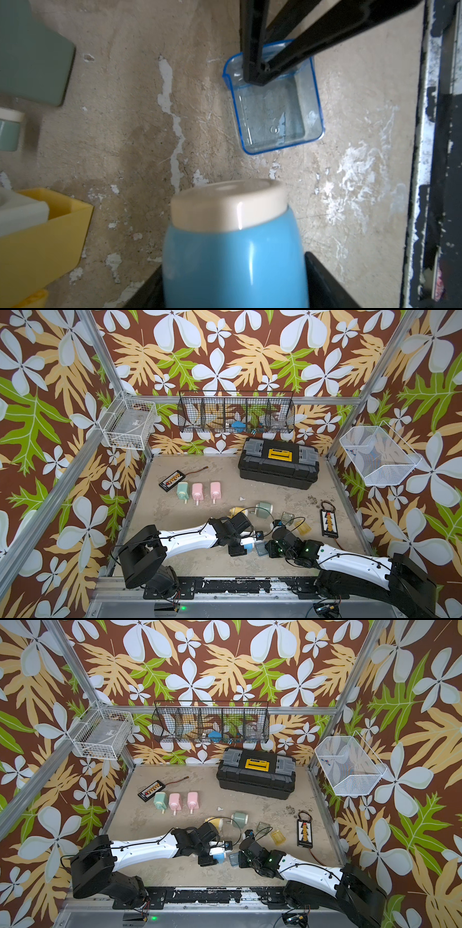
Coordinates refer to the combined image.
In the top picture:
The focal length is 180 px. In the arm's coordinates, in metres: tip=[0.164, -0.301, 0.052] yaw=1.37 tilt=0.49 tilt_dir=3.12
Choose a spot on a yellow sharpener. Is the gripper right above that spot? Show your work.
Yellow sharpener: pixel (35, 225)
Going straight down, the gripper lands at: (249, 231)
Error right in the image: about -0.122 m
Error up in the image: about 0.016 m
Image right, in the arm's axes = (cos(yaw), sin(yaw)) = (cos(1.37), sin(1.37)) = (0.199, 0.980)
Image up, in the arm's axes = (-sin(yaw), cos(yaw)) = (-0.980, 0.199)
Move = error right * image right + error up * image up = -0.122 * (0.199, 0.980) + 0.016 * (-0.980, 0.199) = (-0.040, -0.116) m
Target = tip + move = (0.164, -0.301) + (-0.040, -0.116) = (0.124, -0.417) m
Length of the move = sqrt((-0.040)^2 + (-0.116)^2) = 0.123 m
Lined up (within 0.02 m)? 0.123 >= 0.02, so no
